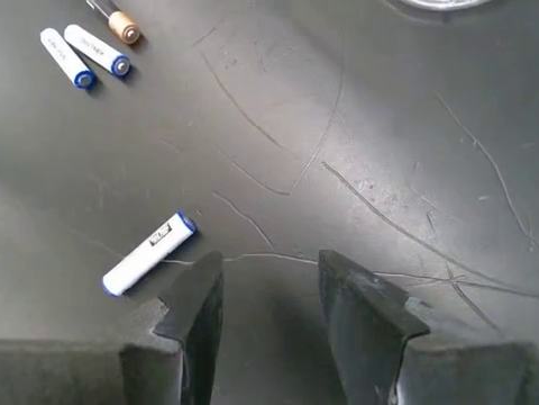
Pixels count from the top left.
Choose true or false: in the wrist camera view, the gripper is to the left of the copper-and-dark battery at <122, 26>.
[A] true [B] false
B
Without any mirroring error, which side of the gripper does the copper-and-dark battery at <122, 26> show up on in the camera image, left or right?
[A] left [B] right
A
